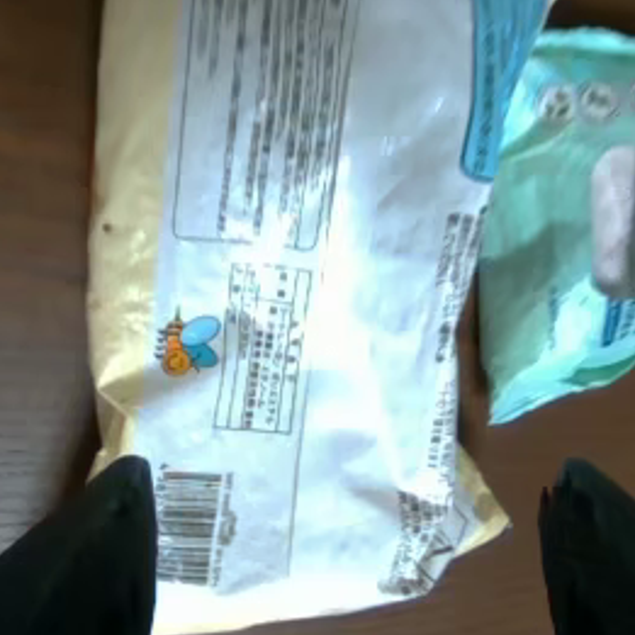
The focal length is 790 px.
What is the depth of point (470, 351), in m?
0.262
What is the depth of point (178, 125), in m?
0.176
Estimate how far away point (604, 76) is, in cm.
23.1
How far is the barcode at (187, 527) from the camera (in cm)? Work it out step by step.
Actual size ~ 2.5 cm
Edge pixels: (184, 582), (192, 472)
Size in pixels = sqrt((192 - 184)**2 + (582 - 472)**2) = 110 px
Depth = focal length * actual size / size in pixels = 790 * 2.5 / 110 = 18.0 cm
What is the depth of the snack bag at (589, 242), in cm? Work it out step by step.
Actual size ~ 11.0 cm
Edge pixels: (573, 391), (612, 33)
Size in pixels = sqrt((612 - 573)**2 + (391 - 33)**2) = 360 px
Depth = focal length * actual size / size in pixels = 790 * 11.0 / 360 = 24.1 cm
